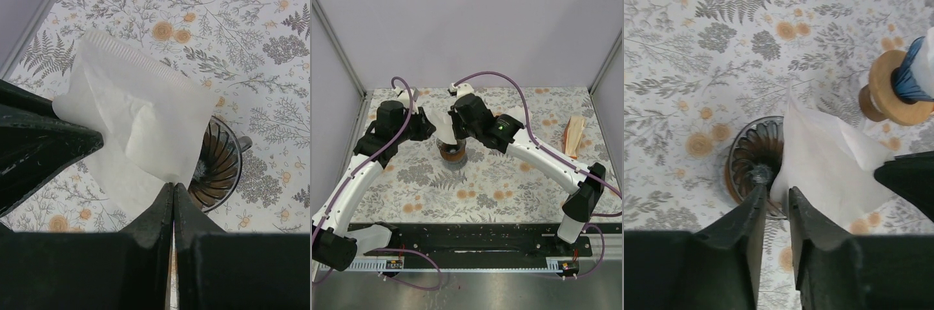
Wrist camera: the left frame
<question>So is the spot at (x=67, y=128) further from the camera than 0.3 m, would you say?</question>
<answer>Nope</answer>
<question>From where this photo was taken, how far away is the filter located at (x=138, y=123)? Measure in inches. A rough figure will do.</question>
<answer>I'd say 5 in.</answer>
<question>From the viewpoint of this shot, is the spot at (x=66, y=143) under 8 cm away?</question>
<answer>Nope</answer>
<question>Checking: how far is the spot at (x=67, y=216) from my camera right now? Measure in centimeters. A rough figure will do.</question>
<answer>Roughly 46 cm from the viewpoint.</answer>
